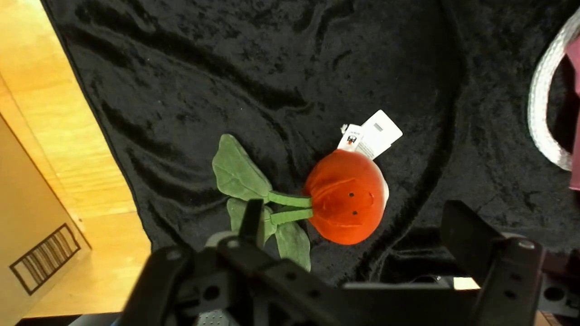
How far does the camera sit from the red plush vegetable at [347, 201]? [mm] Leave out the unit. 272
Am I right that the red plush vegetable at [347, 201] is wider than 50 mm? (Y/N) Y
